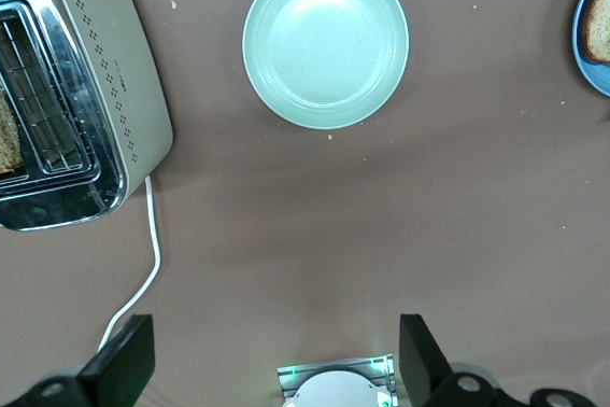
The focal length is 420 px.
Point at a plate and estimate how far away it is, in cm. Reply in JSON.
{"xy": [326, 39], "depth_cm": 51.2}
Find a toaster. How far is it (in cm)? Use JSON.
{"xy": [48, 23], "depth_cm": 33.4}
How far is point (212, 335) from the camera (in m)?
0.676
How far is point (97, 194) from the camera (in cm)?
38.9
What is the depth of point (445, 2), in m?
0.507
